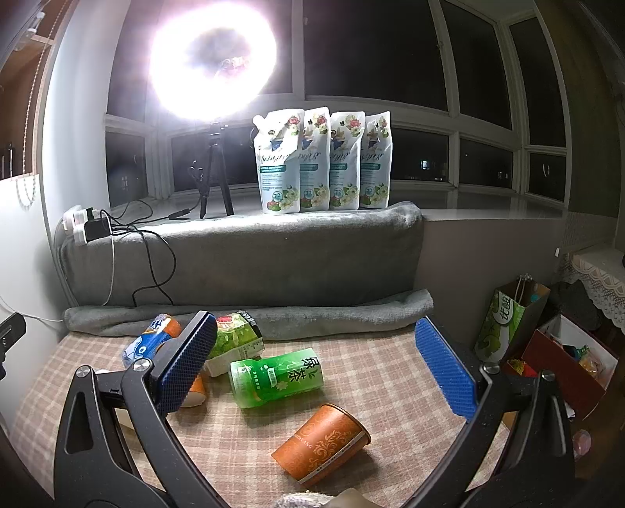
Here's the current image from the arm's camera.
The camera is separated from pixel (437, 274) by 465mm.
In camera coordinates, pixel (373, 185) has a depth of 517mm.
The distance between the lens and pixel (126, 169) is 802mm.
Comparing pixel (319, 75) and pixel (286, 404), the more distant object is pixel (319, 75).
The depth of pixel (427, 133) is 1149mm.
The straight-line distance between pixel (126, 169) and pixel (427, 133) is 1556mm.
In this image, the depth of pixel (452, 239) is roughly 444mm.
